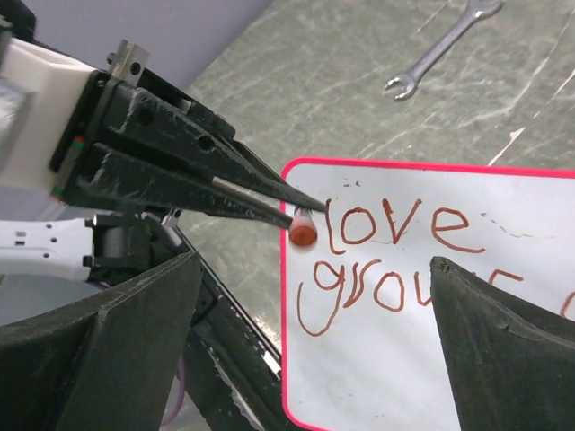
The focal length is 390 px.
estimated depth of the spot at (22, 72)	0.156 meters
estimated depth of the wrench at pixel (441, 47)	0.557 meters
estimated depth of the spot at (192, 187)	0.203 meters
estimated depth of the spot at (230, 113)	0.672 meters
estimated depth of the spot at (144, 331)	0.110 meters
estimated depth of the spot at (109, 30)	0.629 meters
